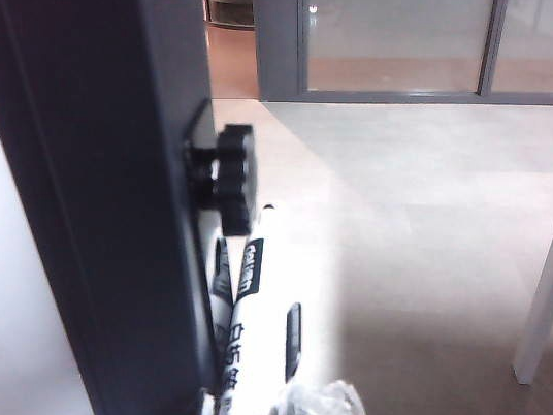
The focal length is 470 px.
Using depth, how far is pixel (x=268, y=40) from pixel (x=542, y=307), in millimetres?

2035mm

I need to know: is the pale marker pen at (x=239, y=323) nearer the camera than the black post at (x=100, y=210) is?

No

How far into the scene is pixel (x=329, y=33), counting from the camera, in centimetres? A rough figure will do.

254cm

